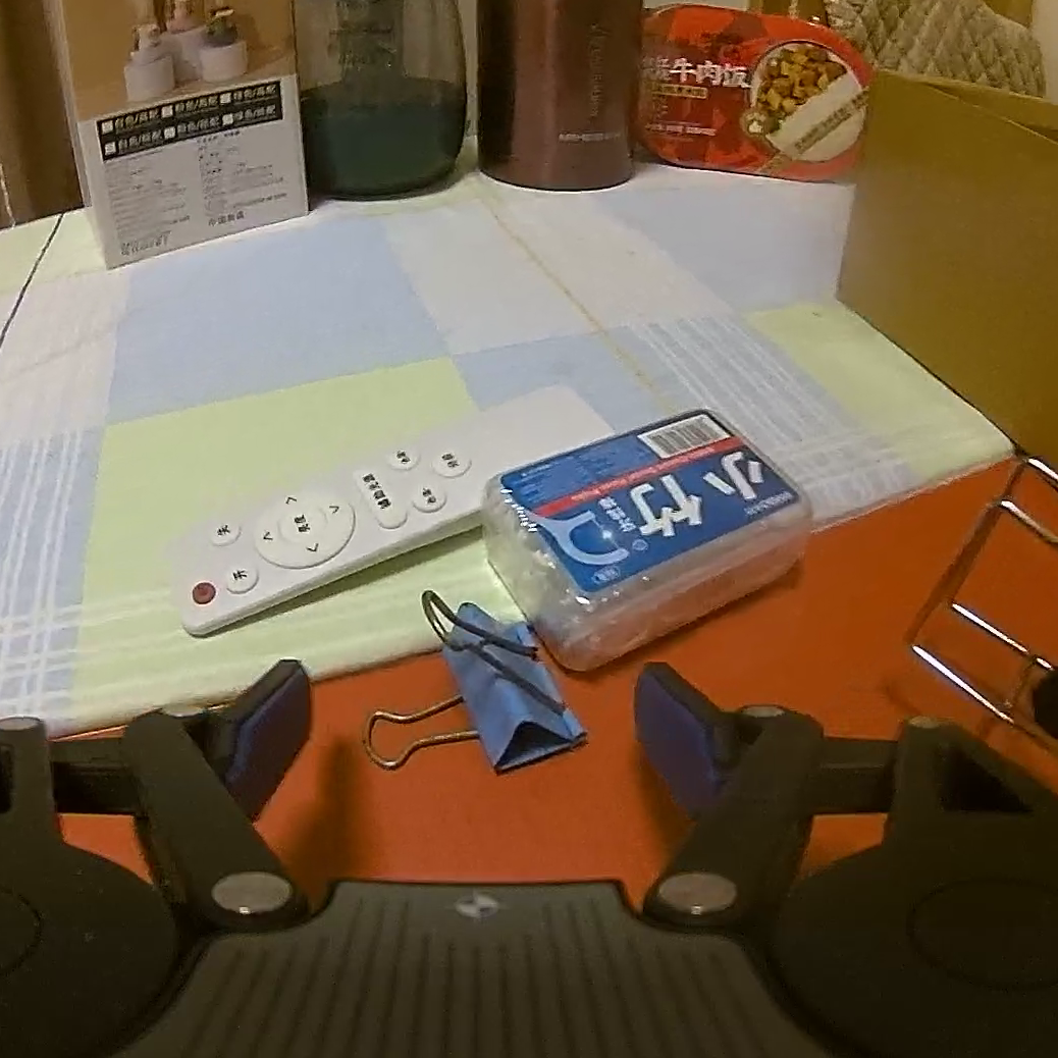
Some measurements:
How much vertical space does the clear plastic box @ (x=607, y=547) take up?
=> Roughly 3.2cm.
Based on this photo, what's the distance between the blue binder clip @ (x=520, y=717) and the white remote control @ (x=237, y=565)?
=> Roughly 9.3cm.
